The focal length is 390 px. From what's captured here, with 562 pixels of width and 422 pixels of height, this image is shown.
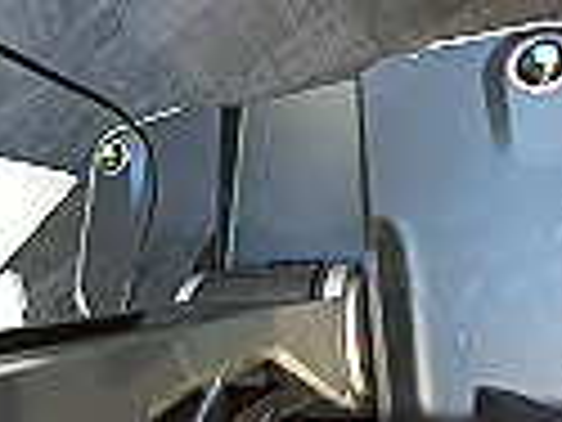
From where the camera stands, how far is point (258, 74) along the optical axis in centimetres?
86.0

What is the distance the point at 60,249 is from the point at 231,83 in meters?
0.58

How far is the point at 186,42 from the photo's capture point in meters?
0.92

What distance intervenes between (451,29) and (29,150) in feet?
3.50

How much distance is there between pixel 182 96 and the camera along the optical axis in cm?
90.7

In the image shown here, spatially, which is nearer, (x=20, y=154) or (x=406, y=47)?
(x=406, y=47)

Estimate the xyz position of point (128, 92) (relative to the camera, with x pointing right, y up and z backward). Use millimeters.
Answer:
(-371, 289, -953)

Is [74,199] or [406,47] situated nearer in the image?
[406,47]

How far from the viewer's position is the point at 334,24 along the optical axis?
817 millimetres

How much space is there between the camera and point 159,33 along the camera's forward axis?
0.94 meters

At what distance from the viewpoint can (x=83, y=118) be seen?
0.99 m

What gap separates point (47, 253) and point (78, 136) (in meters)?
0.30

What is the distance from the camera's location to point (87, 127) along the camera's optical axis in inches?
38.65

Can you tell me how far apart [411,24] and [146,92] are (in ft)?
1.99

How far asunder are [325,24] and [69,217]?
0.75 m

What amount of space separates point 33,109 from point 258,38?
0.66m

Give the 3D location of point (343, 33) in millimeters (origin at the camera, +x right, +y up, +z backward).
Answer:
(129, 365, -807)

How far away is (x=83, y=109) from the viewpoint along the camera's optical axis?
995 millimetres

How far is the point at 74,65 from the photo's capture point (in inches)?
40.07

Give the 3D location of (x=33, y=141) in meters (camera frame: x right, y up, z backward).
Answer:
(-0.666, 0.188, -1.055)
